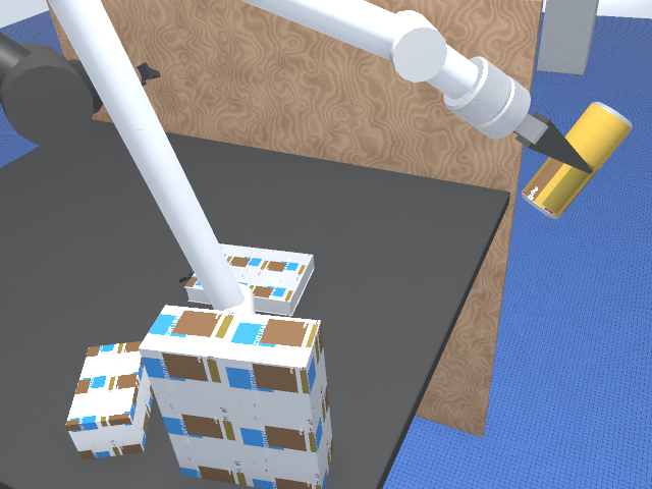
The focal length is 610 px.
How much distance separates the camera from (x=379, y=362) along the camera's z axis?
32.87 inches

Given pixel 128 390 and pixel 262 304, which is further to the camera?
pixel 262 304

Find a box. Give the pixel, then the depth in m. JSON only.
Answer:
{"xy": [111, 402], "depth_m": 0.722}

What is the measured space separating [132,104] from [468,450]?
4.335ft

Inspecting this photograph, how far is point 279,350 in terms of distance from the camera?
571 millimetres

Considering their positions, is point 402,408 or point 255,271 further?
point 255,271

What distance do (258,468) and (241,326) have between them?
0.584 ft

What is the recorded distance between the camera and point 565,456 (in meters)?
1.54

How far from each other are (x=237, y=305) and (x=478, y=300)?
755 mm

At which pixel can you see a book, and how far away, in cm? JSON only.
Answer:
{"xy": [265, 277], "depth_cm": 95.5}

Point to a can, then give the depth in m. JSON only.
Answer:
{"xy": [590, 147], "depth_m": 0.676}

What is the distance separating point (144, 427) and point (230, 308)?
0.19 meters

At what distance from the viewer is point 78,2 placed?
517 millimetres

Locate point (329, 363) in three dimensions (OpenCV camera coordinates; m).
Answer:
(0.005, 0.164, 0.840)

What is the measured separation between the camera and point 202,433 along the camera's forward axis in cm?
65.2

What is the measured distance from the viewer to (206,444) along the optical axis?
663mm

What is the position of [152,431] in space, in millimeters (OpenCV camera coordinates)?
(-219, 236, 767)

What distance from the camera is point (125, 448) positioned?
2.409ft

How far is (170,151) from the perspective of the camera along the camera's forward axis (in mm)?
622

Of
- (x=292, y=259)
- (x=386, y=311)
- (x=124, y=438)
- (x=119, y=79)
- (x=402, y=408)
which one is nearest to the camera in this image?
(x=119, y=79)
